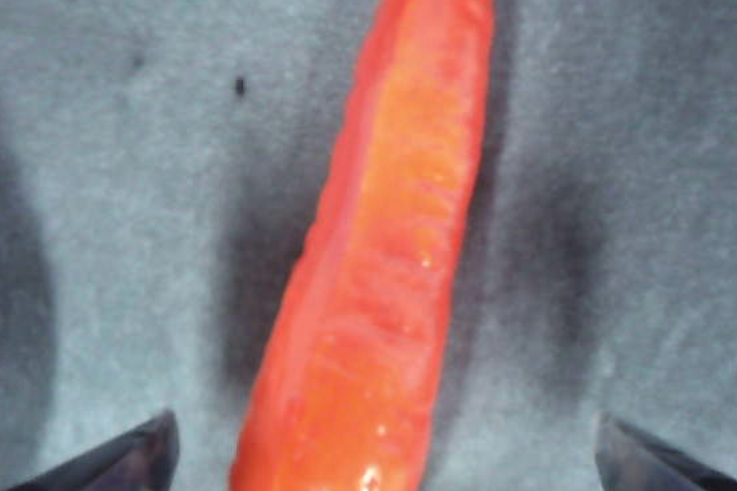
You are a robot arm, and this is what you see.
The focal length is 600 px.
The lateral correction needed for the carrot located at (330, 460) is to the left.
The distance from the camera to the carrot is 11.2 centimetres.
